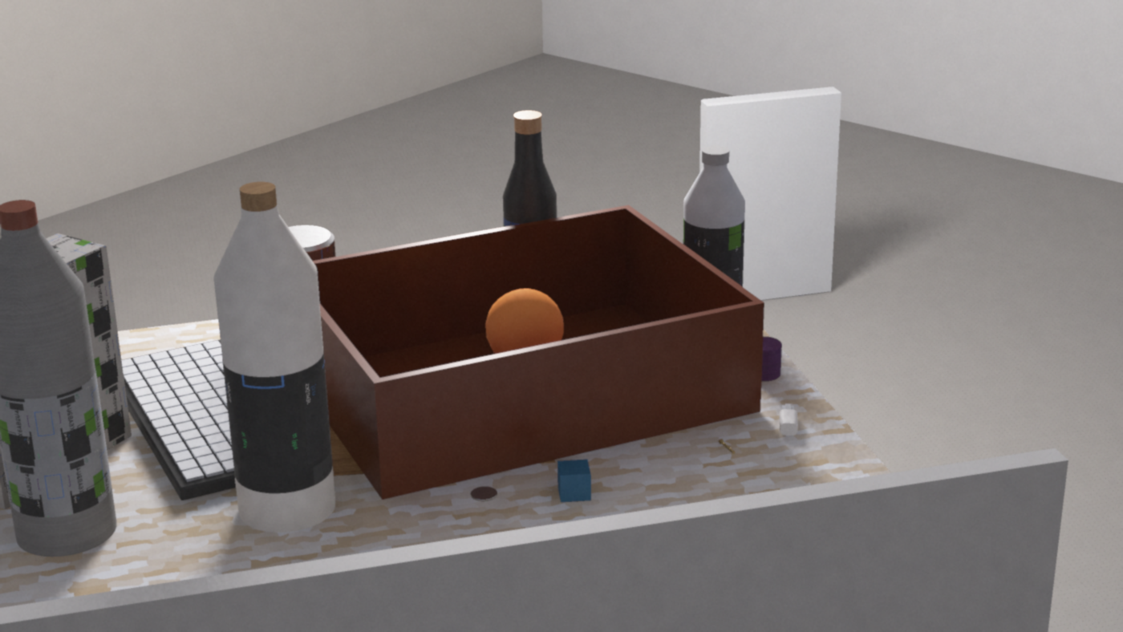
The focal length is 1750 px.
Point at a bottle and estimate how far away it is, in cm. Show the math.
Pixel: (49, 397)
Opposite edges: (18, 199), (68, 555)
Size in pixels = √((68 - 18)² + (555 - 199)²) = 359 px
Real size ≈ 31.8 cm
Distance from the camera = focal length · real size / size in pixels = 1750 · 31.8 / 359 = 155.0 cm
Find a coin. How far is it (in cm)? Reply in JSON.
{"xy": [484, 493], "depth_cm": 161.2}
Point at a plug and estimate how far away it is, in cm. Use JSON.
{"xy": [788, 420], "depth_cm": 170.6}
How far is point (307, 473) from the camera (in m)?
1.545
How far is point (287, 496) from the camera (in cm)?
154.5
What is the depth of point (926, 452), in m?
3.512
